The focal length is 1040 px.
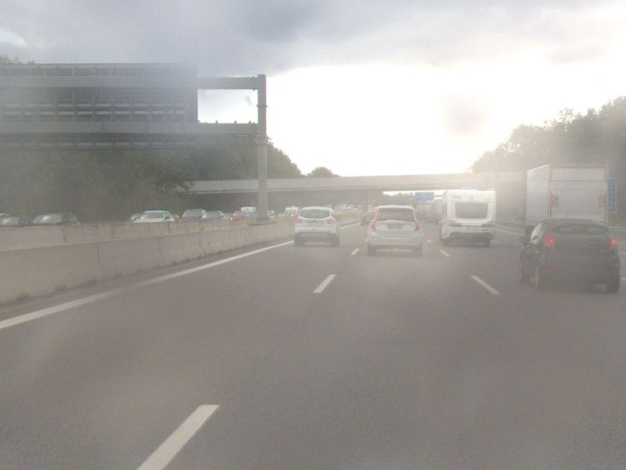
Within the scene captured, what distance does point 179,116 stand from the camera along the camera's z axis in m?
72.0

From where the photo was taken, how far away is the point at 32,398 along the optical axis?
8.71 metres

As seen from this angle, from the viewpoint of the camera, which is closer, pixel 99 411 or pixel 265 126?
pixel 99 411

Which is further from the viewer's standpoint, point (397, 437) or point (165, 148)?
point (165, 148)

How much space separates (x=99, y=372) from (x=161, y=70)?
205 ft

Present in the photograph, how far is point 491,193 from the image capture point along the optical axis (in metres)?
46.7

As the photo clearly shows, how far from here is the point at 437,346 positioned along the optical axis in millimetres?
12052

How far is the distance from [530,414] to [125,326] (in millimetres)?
7420

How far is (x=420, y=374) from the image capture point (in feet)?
32.5

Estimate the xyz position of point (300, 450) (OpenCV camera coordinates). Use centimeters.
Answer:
(-8, 132, 678)

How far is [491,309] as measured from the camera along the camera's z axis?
55.0 feet

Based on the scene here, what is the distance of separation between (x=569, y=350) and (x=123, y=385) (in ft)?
16.6

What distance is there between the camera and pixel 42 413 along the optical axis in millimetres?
8046

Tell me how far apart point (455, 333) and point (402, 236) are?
2174 cm

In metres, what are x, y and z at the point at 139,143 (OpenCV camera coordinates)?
(-11.49, -5.83, 71.10)

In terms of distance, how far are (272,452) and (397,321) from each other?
8.28m

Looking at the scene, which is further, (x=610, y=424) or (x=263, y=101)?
(x=263, y=101)

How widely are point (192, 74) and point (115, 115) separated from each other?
5.79 m

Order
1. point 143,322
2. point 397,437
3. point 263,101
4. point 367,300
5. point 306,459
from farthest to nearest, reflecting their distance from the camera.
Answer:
1. point 263,101
2. point 367,300
3. point 143,322
4. point 397,437
5. point 306,459

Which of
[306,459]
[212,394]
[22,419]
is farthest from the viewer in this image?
[212,394]

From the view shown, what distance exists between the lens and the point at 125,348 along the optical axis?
38.9ft

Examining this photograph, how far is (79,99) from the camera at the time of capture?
71.4 meters

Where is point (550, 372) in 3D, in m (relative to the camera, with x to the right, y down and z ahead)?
(2.31, 1.28, 10.05)
